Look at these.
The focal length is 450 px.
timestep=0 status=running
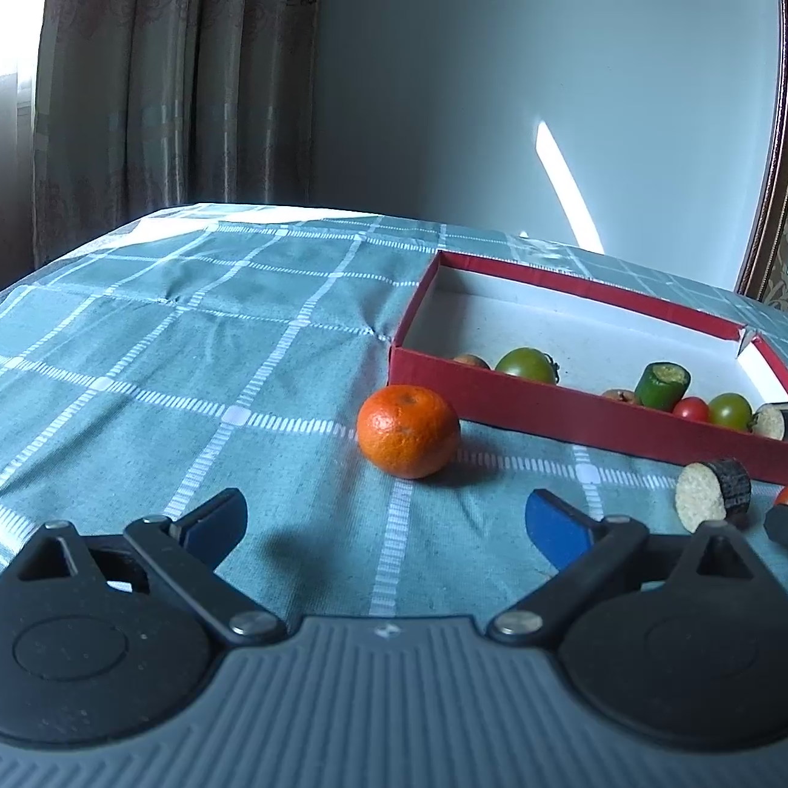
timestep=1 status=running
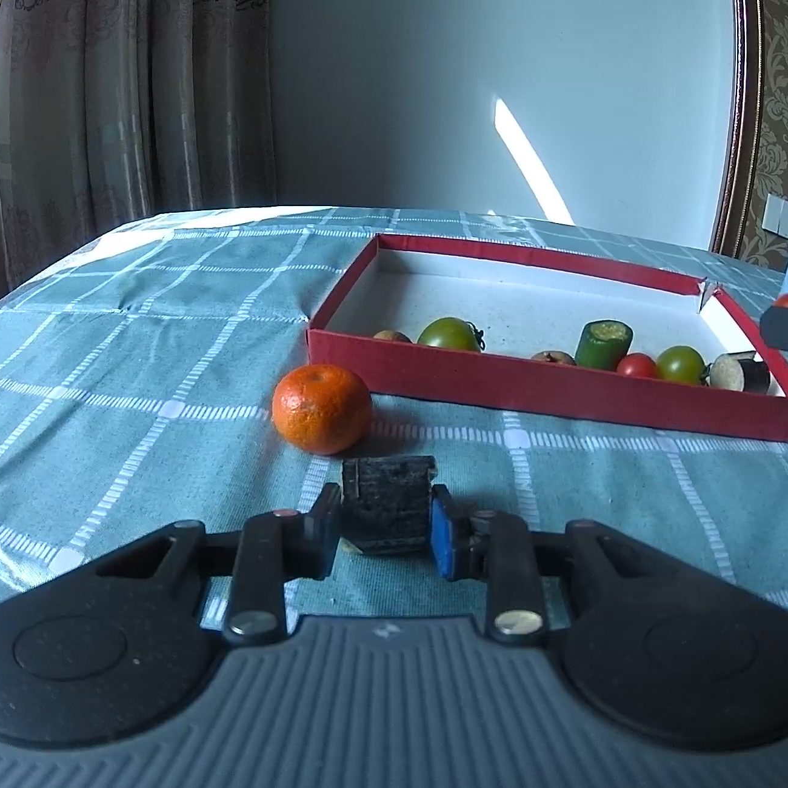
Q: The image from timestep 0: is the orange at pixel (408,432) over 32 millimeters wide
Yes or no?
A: yes
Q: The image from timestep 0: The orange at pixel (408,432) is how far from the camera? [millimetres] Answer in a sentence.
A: From where the picture was taken, the orange at pixel (408,432) is about 181 millimeters away.
